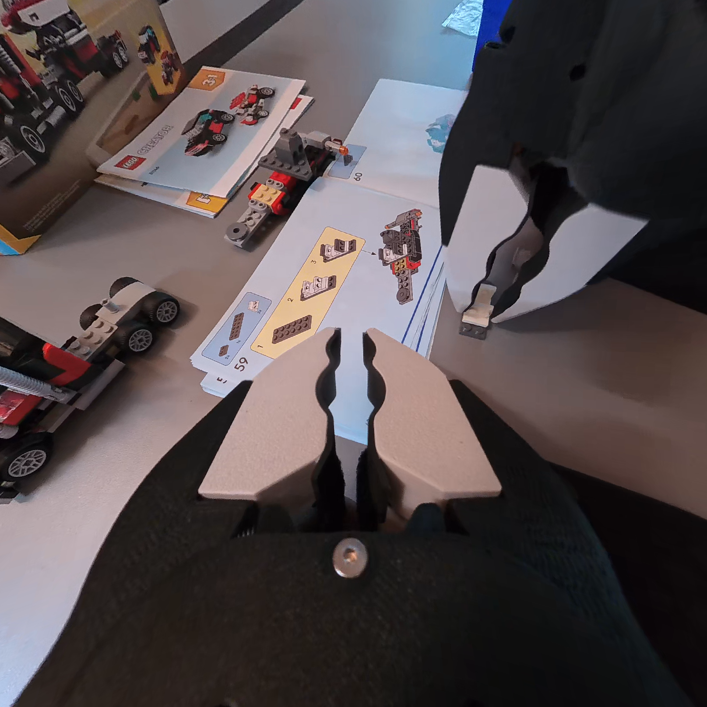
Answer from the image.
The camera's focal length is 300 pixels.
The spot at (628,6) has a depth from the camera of 62 mm.
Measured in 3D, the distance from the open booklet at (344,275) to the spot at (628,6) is 168 mm.
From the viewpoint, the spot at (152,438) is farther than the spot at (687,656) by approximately 57 mm.
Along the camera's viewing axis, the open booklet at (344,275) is 217 mm out.
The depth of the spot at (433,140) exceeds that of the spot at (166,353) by 94 mm.
